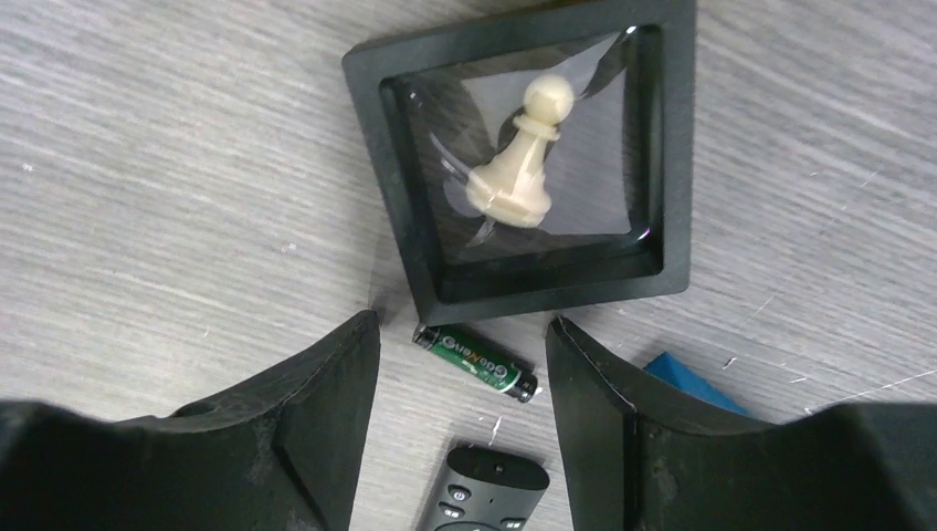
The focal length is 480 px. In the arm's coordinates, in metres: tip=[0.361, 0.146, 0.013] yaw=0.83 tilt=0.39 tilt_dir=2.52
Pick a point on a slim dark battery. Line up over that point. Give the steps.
Slim dark battery: pixel (446, 342)
Where the gripper would land: (461, 321)
Error right in the picture ≈ -0.004 m
Error up in the picture ≈ -0.005 m
Picture right, in the arm's axes = (cos(yaw), sin(yaw)) = (cos(0.83), sin(0.83)) = (0.675, 0.738)
Picture up, in the arm's axes = (-sin(yaw), cos(yaw)) = (-0.738, 0.675)
Move = error right × picture right + error up × picture up = -0.004 × (0.675, 0.738) + (-0.005) × (-0.738, 0.675) = (0.001, -0.006) m
Goal = tip + move = (0.361, 0.146) + (0.001, -0.006) = (0.362, 0.140) m
Distance to move = √(0.001² + (-0.006)²) = 0.006 m
Lined up to begin with (within 0.02 m)? 0.006 < 0.02, so yes
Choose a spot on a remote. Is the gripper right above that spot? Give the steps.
Remote: pixel (493, 483)
Where the gripper would land: (461, 321)
Error right in the picture ≈ 0.012 m
Error up in the picture ≈ -0.065 m
Picture right, in the arm's axes = (cos(yaw), sin(yaw)) = (cos(0.83), sin(0.83)) = (0.675, 0.738)
Picture up, in the arm's axes = (-sin(yaw), cos(yaw)) = (-0.738, 0.675)
Move = error right × picture right + error up × picture up = 0.012 × (0.675, 0.738) + (-0.065) × (-0.738, 0.675) = (0.056, -0.035) m
Goal = tip + move = (0.361, 0.146) + (0.056, -0.035) = (0.417, 0.111) m
Distance to move = √(0.056² + (-0.035)²) = 0.066 m
Lined up (within 0.02 m)? 0.066 ≥ 0.02, so no
